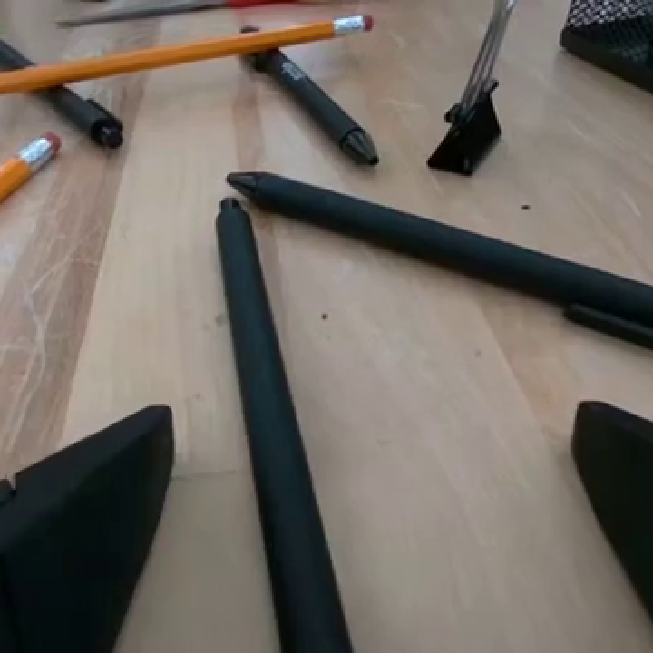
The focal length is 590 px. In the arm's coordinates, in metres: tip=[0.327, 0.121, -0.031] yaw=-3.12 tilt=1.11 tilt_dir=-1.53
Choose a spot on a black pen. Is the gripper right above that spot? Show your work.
Black pen: at (272, 454)
Going straight down, the gripper lands at: (369, 443)
Offset right in the image: about -0.017 m
Offset up in the image: about -0.008 m
Image right, in the arm's axes = (cos(yaw), sin(yaw)) = (cos(-3.12), sin(-3.12)) = (-1.000, -0.022)
Image up, in the arm's axes = (-sin(yaw), cos(yaw)) = (0.022, -1.000)
Move = offset right * image right + offset up * image up = -0.017 * (-1.000, -0.022) + (-0.008) * (0.022, -1.000) = (0.017, 0.008) m
Target = tip + move = (0.327, 0.121) + (0.017, 0.008) = (0.344, 0.129) m
Length of the move = sqrt(0.017^2 + 0.008^2) = 0.019 m
Lined up (within 0.02 m)? 0.019 < 0.02, so yes
